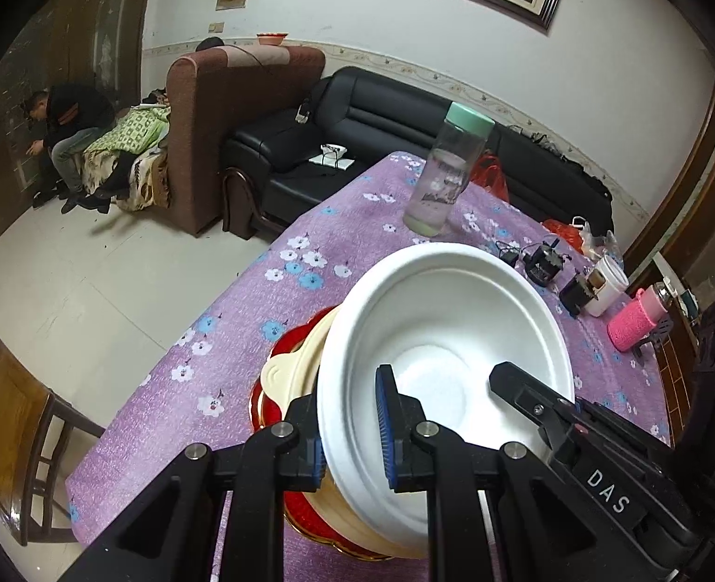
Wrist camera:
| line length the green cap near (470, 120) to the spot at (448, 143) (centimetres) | 4.6 |
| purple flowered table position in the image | (310, 244) |
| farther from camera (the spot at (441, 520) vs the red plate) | red plate |
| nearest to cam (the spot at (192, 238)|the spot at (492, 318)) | spot at (492, 318) |
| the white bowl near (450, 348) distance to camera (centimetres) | 15.0 |
